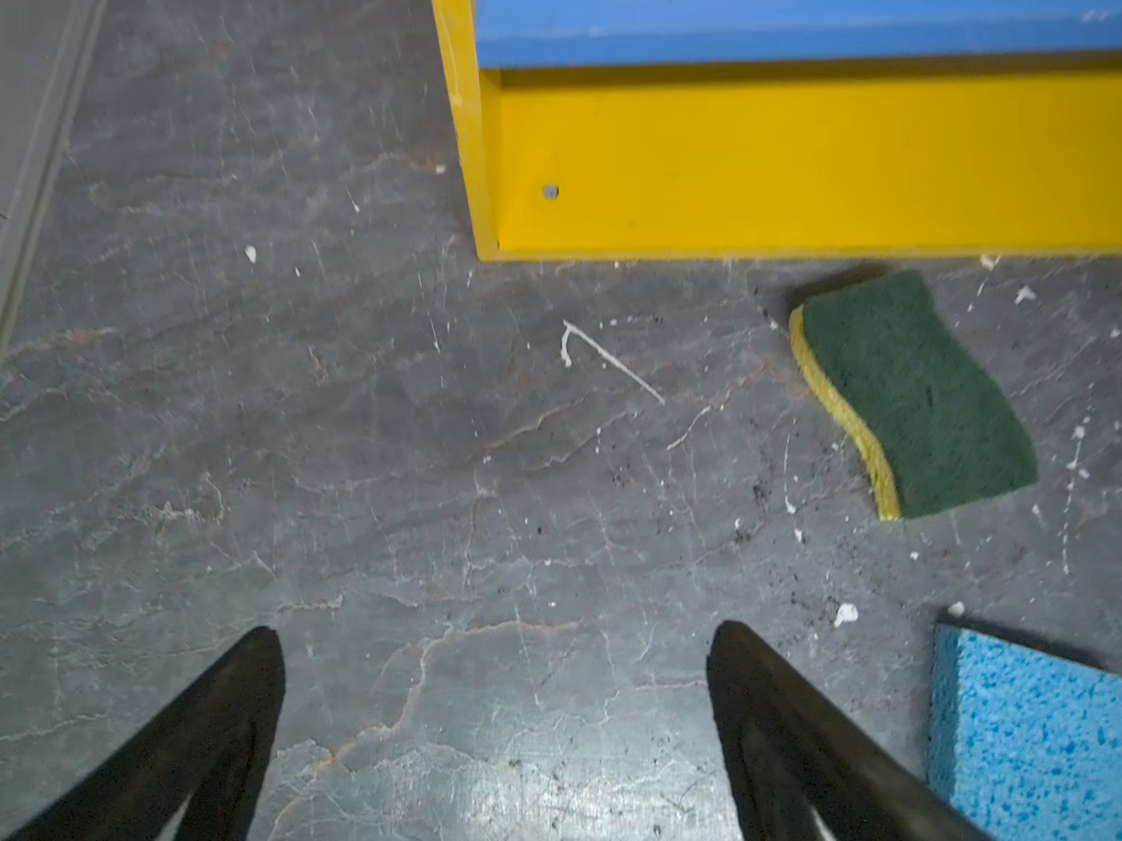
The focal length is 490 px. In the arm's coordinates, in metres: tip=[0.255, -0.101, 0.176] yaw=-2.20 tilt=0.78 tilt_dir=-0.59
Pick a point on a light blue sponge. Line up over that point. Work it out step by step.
Light blue sponge: pixel (1042, 729)
Spot straight below the gripper: (509, 593)
Gap right in the picture ≈ 0.229 m
Gap up in the picture ≈ -0.051 m
Picture right, in the arm's axes = (cos(yaw), sin(yaw)) = (cos(-2.20), sin(-2.20)) = (-0.589, -0.808)
Picture up, in the arm's axes = (-sin(yaw), cos(yaw)) = (0.808, -0.589)
Move = gap right × picture right + gap up × picture up = 0.229 × (-0.589, -0.808) + (-0.051) × (0.808, -0.589) = (-0.176, -0.155) m
New position = tip + move = (0.255, -0.101) + (-0.176, -0.155) = (0.079, -0.256) m
Distance to move = √((-0.176)² + (-0.155)²) = 0.235 m
Lined up before the move (within 0.02 m)? 0.235 ≥ 0.02, so no
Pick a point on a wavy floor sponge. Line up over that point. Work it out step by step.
Wavy floor sponge: pixel (925, 414)
Spot straight below the gripper: (509, 593)
Gap right in the picture ≈ 0.205 m
Gap up in the picture ≈ 0.077 m
Picture right, in the arm's axes = (cos(yaw), sin(yaw)) = (cos(-2.20), sin(-2.20)) = (-0.589, -0.808)
Picture up, in the arm's axes = (-sin(yaw), cos(yaw)) = (0.808, -0.589)
Move = gap right × picture right + gap up × picture up = 0.205 × (-0.589, -0.808) + 0.077 × (0.808, -0.589) = (-0.059, -0.211) m
New position = tip + move = (0.255, -0.101) + (-0.059, -0.211) = (0.196, -0.312) m
Distance to move = √((-0.059)² + (-0.211)²) = 0.219 m
Lined up before the move (within 0.02 m)? 0.219 ≥ 0.02, so no
